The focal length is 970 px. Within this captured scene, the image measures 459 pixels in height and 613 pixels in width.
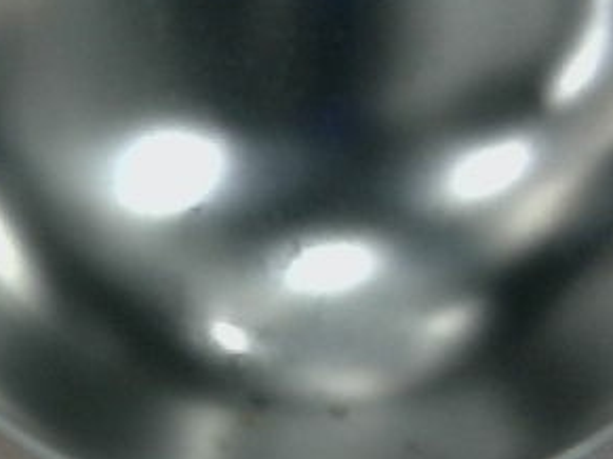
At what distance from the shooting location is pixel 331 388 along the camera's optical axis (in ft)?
0.366

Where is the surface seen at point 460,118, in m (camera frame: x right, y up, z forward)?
(0.019, 0.013, 0.123)

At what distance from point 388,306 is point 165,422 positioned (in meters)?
0.030

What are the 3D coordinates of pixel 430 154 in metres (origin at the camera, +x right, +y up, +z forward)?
(0.015, 0.009, 0.122)

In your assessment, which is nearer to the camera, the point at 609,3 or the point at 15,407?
the point at 15,407

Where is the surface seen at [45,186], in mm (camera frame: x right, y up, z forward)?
(-31, 5, 112)

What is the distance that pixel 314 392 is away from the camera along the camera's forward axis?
0.111 m

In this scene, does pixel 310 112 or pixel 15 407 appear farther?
pixel 310 112

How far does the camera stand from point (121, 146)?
0.116m

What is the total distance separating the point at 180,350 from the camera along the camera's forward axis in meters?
0.111

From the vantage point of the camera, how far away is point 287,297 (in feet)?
0.380

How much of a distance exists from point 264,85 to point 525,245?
37 mm

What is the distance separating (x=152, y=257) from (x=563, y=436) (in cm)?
5.1

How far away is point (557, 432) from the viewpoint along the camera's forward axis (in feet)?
0.362

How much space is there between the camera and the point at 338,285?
0.117 m

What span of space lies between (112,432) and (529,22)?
70 millimetres

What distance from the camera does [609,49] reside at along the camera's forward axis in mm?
122

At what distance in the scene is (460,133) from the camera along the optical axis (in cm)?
12.3

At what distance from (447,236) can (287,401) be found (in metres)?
0.028

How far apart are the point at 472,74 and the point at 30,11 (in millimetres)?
54
